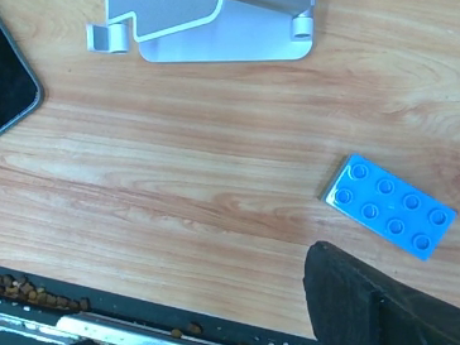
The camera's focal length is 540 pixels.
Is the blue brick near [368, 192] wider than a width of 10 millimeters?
yes
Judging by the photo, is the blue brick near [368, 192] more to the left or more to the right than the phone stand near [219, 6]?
right
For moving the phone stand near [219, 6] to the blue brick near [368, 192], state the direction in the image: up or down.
down
